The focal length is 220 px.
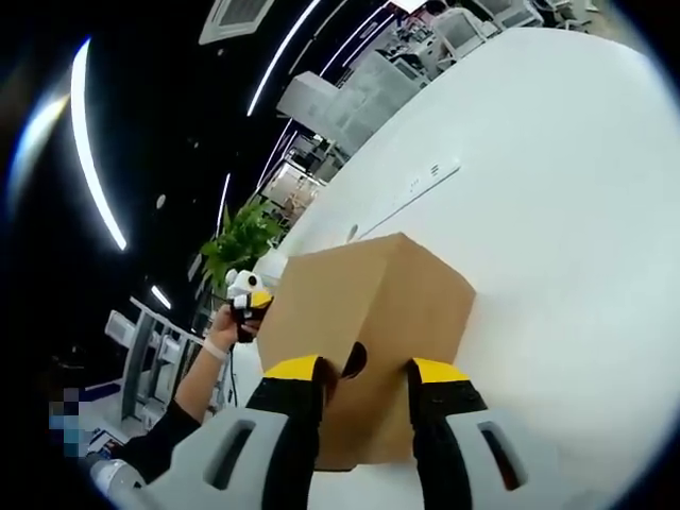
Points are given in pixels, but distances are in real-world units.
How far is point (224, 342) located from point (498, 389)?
55.5cm

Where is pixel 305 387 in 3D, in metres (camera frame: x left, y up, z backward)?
(0.021, -0.054, -0.082)

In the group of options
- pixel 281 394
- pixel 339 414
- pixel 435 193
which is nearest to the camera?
pixel 281 394

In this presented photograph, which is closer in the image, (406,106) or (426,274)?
(426,274)

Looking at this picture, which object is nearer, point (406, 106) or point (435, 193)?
point (435, 193)

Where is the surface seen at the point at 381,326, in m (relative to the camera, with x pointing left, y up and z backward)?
(-0.015, -0.036, -0.116)

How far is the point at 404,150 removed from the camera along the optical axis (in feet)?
1.482

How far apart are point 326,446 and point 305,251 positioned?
0.680 metres

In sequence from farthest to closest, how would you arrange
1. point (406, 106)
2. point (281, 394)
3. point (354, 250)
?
point (406, 106) > point (354, 250) > point (281, 394)

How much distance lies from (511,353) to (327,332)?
0.128 m

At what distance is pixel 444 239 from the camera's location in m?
0.232

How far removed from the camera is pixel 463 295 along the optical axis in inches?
5.93

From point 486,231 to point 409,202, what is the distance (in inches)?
6.43

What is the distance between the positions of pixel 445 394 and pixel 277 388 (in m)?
0.070

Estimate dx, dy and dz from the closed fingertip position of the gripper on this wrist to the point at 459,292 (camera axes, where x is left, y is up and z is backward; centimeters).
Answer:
(-6.4, 3.1, -2.0)

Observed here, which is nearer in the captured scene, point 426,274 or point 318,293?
point 426,274

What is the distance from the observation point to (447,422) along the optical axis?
0.180 ft

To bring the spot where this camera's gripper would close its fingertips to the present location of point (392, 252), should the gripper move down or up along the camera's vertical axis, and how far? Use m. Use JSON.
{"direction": "up", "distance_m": 0.059}

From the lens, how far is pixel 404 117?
0.588 metres

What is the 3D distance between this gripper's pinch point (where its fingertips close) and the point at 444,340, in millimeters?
52

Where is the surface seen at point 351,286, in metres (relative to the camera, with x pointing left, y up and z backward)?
(0.002, -0.017, -0.140)

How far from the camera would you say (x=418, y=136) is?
1.399 ft

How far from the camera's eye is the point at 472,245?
194 millimetres

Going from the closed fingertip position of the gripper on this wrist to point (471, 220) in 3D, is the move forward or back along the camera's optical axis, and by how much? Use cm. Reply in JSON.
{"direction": "forward", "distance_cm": 8.0}

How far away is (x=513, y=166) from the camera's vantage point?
0.180 meters

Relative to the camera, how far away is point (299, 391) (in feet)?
0.259

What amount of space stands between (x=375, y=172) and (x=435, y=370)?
1.714 feet
